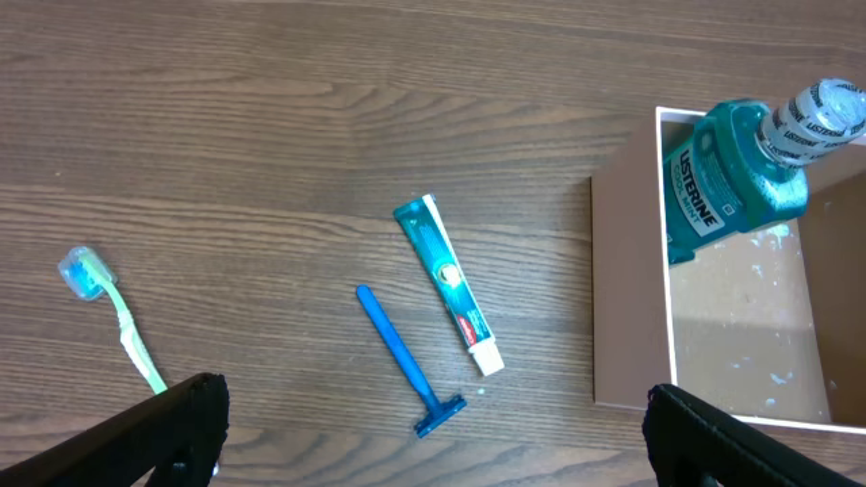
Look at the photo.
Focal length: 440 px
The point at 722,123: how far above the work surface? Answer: It's 12.9 cm up.
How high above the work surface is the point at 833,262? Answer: Its height is 2.6 cm.
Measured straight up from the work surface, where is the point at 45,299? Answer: Its height is 0.0 cm.
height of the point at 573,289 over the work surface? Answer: Its height is 0.0 cm.
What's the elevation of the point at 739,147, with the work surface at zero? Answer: Its height is 13.4 cm.
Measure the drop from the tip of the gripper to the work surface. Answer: I'd estimate 22.8 cm.
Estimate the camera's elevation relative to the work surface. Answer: The camera is at 32.9 cm.
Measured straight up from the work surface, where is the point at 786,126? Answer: Its height is 16.3 cm.
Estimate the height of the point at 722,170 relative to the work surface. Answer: It's 12.1 cm up.
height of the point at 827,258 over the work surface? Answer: Its height is 2.2 cm.
